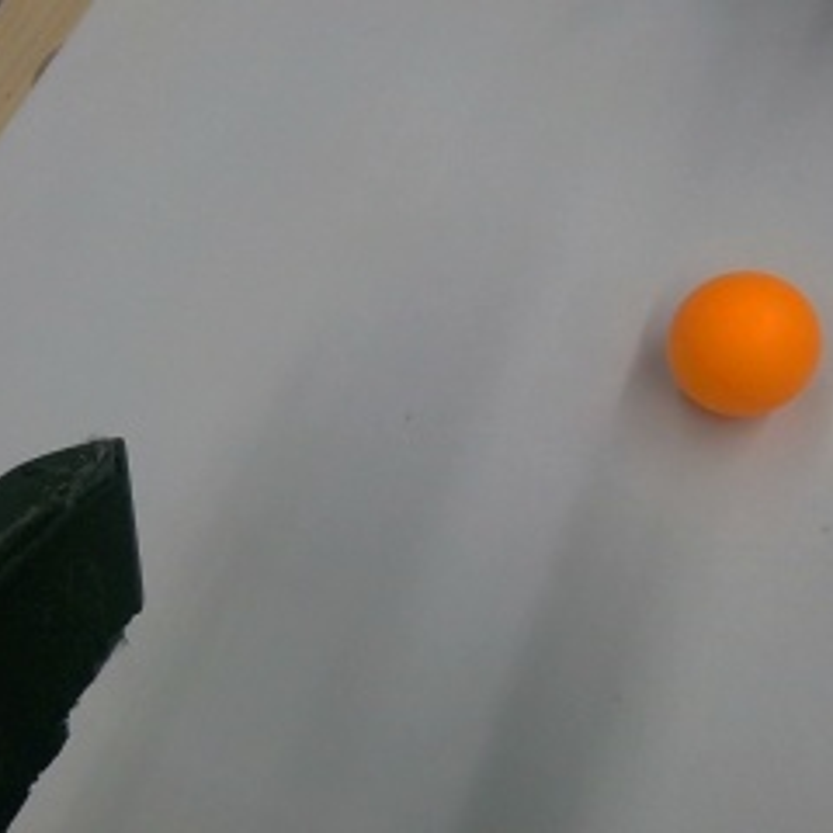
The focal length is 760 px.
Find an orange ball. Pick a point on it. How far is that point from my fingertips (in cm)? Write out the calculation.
Where the fingertips would meet: at (501, 466), depth ≈ 11.4 cm
Orange ball: at (747, 327), depth ≈ 19.5 cm
Ahead = object depth − fingertip depth = 19.5 − 11.4 = 8.1 cm
Right of the fingertips ≈ 7.1 cm
Down from the fingertips ≈ -3.1 cm
Straight-line distance = √(ahead² + right² + down²) = √(8.1² + 7.1² + (-3.1)²) = 11.2 cm
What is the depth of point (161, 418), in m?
0.268
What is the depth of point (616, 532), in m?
0.218
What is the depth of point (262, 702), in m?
0.220
